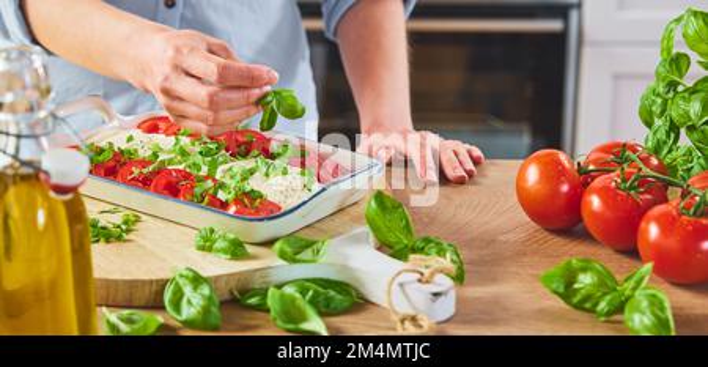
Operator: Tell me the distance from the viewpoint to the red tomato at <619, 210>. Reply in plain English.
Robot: About 155cm from the camera.
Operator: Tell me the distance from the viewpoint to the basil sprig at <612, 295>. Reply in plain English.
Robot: About 142cm from the camera.
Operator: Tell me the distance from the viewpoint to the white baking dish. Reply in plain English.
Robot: About 155cm from the camera.
